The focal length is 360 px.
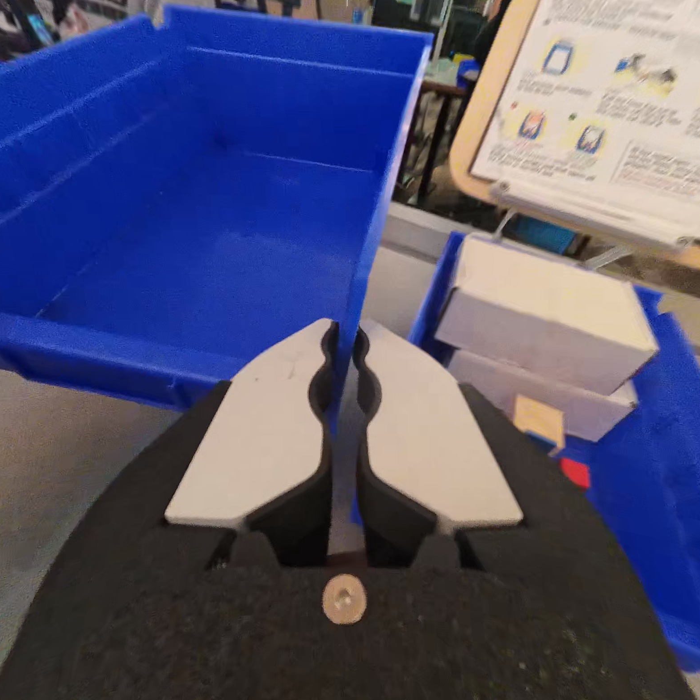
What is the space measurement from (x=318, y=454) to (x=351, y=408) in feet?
0.831

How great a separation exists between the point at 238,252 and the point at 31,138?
4.72 inches

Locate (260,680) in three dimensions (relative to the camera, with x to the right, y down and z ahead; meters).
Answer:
(-0.010, 0.039, 0.042)

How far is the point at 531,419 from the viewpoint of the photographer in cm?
29.0

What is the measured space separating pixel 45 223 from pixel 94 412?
0.482ft

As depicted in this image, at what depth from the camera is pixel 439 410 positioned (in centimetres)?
8.6

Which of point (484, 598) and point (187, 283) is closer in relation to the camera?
point (484, 598)

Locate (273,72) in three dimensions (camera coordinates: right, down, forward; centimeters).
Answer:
(-6.1, -22.3, 29.0)

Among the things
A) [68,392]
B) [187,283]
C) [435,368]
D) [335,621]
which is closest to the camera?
[335,621]

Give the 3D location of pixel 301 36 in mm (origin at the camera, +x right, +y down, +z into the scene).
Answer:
(-37, -237, 273)

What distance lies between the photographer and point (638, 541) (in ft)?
0.822

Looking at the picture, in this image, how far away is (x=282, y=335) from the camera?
0.709ft

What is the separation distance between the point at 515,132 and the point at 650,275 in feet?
8.031

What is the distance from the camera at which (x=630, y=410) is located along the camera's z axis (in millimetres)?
299

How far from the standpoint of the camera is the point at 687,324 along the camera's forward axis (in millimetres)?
520

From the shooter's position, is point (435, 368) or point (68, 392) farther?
point (68, 392)

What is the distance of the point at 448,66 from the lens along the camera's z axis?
241.7cm

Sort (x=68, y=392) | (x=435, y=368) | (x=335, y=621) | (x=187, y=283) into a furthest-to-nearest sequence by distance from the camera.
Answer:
1. (x=68, y=392)
2. (x=187, y=283)
3. (x=435, y=368)
4. (x=335, y=621)

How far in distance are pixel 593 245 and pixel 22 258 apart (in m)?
2.592

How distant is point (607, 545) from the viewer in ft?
0.195

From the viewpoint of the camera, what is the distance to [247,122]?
322 mm

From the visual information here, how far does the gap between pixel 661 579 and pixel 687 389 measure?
0.137m
